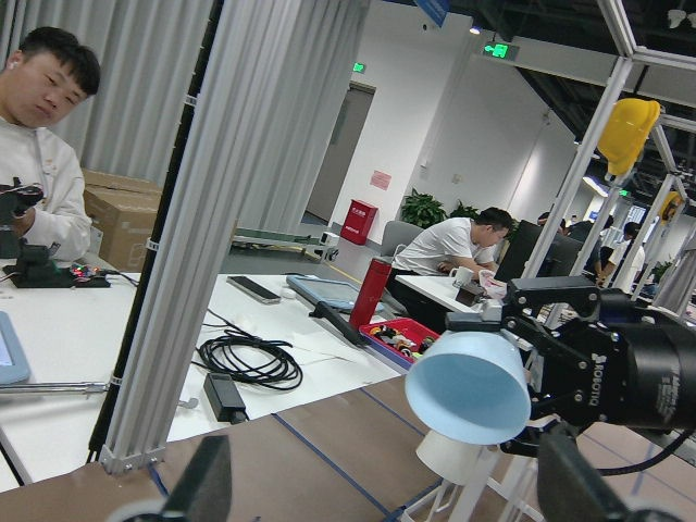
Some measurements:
**Give me the range from the camera to the spot at [5, 276].**
104 cm

**depth of the spot at [179, 251]**
49 cm

**Tell me the distance from the viewpoint to the spot at [71, 390].**
76 cm

**How far back from the lens is the spot at [680, 388]?**
36 cm

